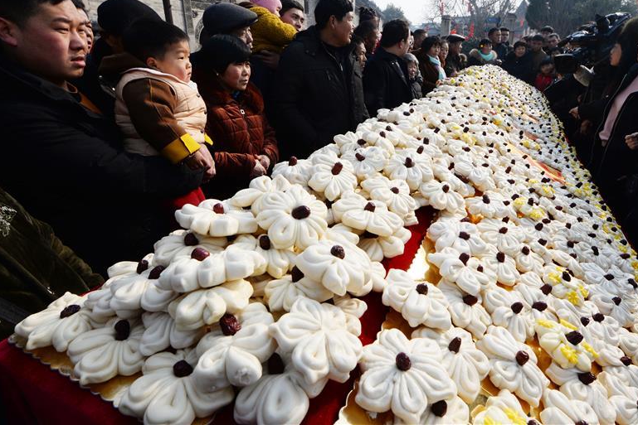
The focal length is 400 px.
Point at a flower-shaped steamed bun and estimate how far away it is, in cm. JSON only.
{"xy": [319, 340], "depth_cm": 66.8}
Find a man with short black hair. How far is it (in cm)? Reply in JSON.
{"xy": [319, 81], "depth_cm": 170.3}
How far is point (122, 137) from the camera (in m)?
1.117
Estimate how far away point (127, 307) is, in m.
0.713
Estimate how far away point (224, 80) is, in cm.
138.5
